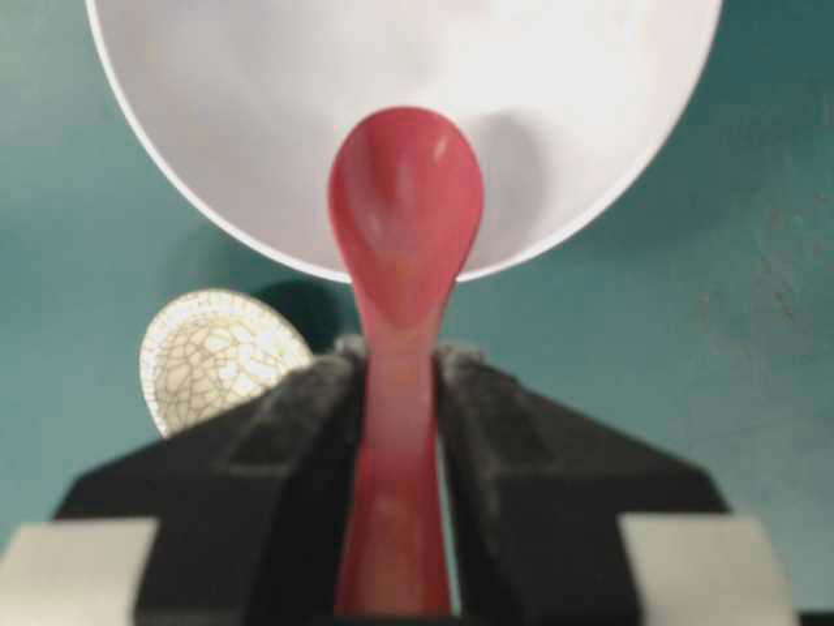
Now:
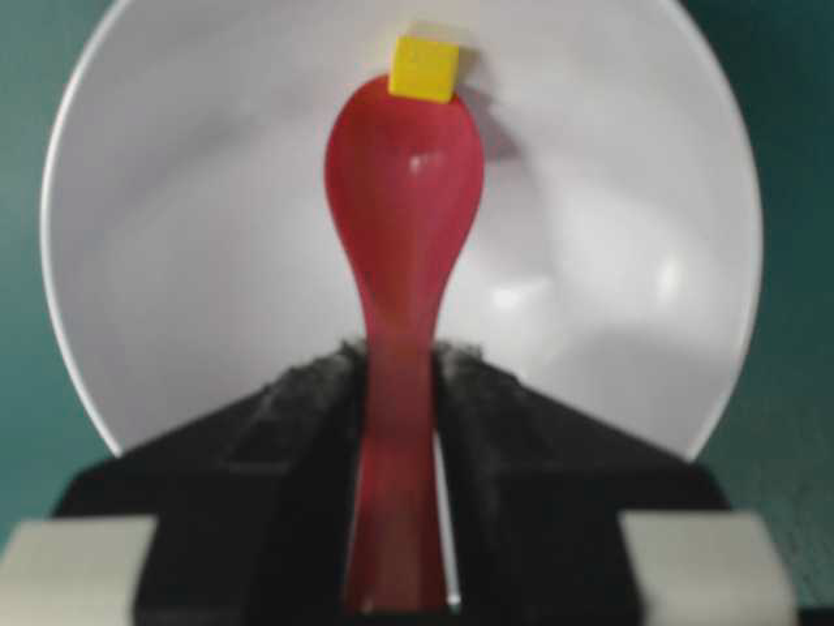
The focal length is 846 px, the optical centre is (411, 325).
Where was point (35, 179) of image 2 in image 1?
out of view
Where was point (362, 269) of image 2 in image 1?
moved
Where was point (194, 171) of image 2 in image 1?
out of view
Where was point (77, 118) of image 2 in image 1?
out of view
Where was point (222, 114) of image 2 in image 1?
out of view
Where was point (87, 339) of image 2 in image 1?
[126, 53]
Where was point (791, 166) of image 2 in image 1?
out of view
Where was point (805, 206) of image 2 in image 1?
out of view
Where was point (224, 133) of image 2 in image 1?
out of view
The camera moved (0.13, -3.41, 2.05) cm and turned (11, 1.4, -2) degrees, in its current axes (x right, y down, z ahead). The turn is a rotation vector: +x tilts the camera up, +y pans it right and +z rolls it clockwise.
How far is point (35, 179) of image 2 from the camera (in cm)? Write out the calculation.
Same point in image 1: out of view, so can't triangulate
Depth ≈ 26.6 cm
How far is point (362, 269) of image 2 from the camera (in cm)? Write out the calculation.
Same point in image 1: it moved, so can't triangulate
Depth ≈ 17.5 cm
